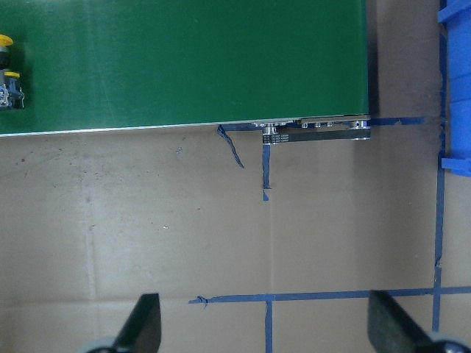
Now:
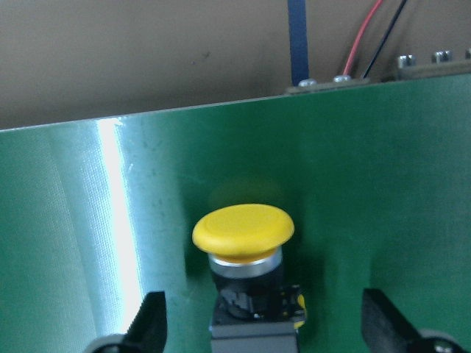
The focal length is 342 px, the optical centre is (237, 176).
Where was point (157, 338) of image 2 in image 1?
on the gripper
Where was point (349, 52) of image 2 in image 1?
out of view
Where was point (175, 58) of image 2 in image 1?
out of view
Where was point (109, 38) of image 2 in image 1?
out of view
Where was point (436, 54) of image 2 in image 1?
out of view
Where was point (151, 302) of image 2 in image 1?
on the gripper
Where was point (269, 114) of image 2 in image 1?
out of view
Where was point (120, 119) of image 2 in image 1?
out of view
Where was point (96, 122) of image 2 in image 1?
out of view
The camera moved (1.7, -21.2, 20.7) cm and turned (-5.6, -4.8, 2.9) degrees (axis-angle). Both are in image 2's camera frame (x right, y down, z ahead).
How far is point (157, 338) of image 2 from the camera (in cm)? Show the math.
In image 1: it moves with the camera, so can't triangulate
Estimated depth: about 13.0 cm
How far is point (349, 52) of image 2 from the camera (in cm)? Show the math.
In image 1: out of view, so can't triangulate
Estimated depth: about 20.2 cm
